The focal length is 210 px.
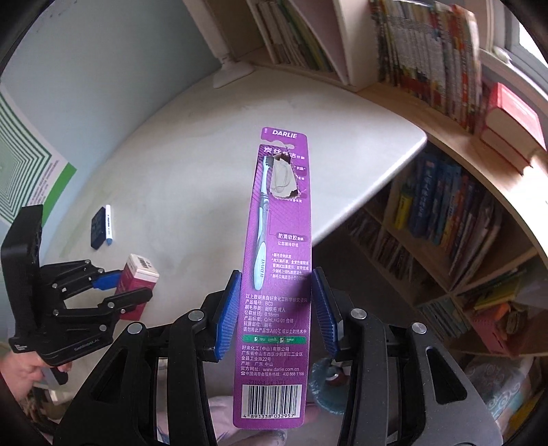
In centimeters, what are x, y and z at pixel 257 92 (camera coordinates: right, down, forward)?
(-4.0, -27.1, 37.3)

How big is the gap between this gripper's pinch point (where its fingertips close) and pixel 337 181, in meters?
0.14

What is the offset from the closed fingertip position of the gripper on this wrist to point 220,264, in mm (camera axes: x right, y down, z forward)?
(-62, 7, 88)

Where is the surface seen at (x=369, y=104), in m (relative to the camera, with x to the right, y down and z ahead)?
(0.142, -0.184, 0.264)

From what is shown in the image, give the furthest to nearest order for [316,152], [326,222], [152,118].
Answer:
[152,118], [316,152], [326,222]

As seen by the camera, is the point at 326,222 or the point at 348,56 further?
the point at 348,56

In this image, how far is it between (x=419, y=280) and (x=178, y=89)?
1.21 metres

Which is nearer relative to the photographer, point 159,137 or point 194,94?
point 159,137

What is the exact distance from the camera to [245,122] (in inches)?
12.81

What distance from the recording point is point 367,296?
80.6cm

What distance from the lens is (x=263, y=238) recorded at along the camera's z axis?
123 mm

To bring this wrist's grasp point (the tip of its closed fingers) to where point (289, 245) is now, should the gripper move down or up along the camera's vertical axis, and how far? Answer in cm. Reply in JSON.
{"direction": "up", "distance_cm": 2.4}

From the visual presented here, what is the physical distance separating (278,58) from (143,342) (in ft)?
1.93

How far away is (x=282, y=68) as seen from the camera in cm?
41.0

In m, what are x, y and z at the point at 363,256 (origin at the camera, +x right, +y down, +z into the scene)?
(0.389, 0.149, 0.890)

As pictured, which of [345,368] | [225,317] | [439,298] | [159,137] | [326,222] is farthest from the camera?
[345,368]

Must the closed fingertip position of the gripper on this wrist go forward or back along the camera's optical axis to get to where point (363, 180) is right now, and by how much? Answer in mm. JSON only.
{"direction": "forward", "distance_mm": 81}

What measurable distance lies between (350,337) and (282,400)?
0.06 m

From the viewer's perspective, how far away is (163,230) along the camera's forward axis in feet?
0.88

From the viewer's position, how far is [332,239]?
3.193 feet

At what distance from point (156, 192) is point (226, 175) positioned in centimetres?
14.6

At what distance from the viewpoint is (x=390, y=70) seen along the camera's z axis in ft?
0.87

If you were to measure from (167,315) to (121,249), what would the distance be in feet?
0.56

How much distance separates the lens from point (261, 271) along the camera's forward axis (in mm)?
116

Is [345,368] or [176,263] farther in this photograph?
[345,368]

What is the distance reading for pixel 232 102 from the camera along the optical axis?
0.38 metres

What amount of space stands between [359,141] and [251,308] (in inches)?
9.02
